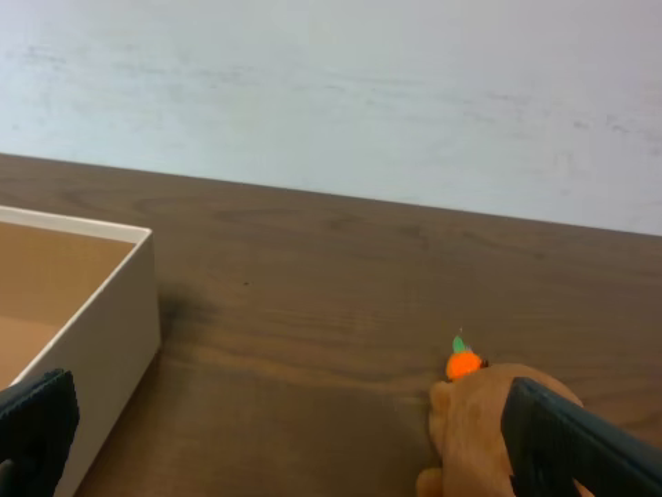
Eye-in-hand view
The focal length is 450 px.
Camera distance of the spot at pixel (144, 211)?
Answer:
~19.9 in
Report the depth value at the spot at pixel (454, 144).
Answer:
~22.6 in
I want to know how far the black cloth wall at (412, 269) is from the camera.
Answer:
not in the image
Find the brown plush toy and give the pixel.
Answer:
(482, 413)
